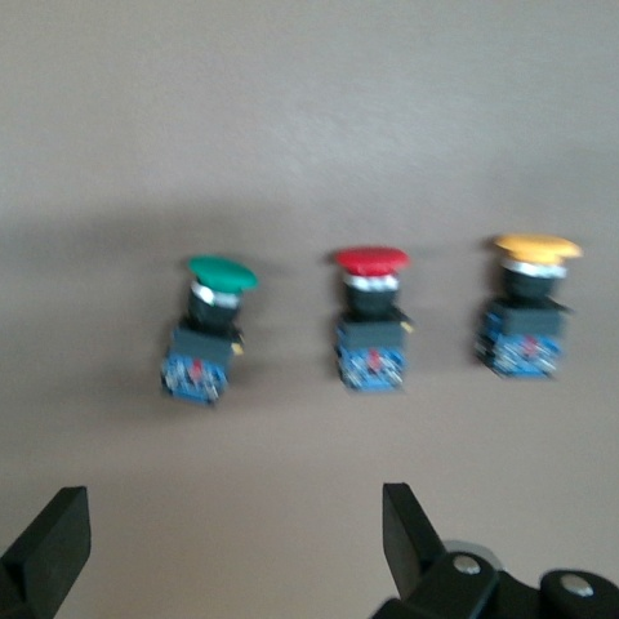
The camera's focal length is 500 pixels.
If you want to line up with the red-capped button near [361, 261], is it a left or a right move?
right

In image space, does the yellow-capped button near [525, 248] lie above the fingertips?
yes

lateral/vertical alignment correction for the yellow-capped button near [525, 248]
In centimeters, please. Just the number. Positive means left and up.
(-14.9, 8.1)

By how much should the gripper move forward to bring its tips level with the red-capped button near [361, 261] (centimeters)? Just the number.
10.7

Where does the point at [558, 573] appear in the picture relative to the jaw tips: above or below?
below

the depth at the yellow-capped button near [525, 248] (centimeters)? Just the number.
26.5

